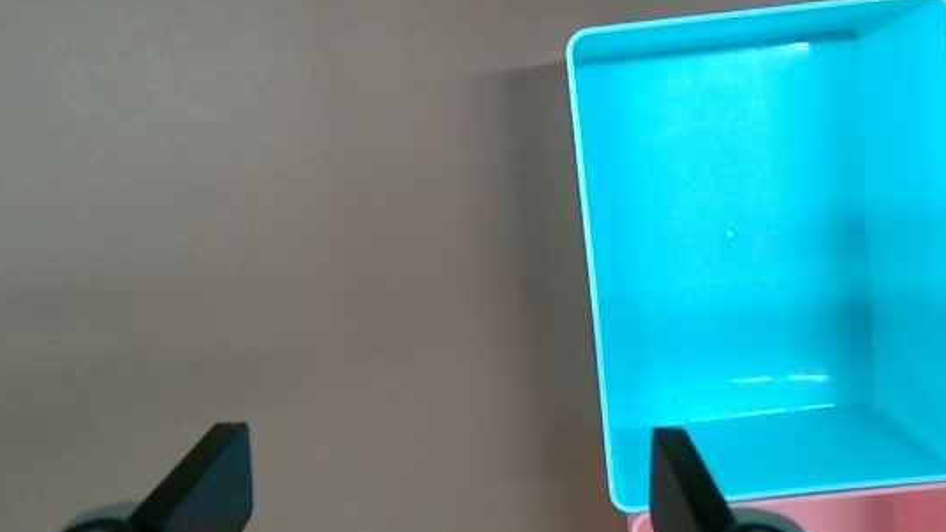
The lateral correction needed for the blue bin at <770, 152> is to the right.
Ignoring sideways offset, the blue bin at <770, 152> is ahead of the fingertips along the gripper's pointing direction by 0.369m.
In the gripper's frame, the blue bin at <770, 152> sits relative to its pointing line, up or down, at 0.050m up.
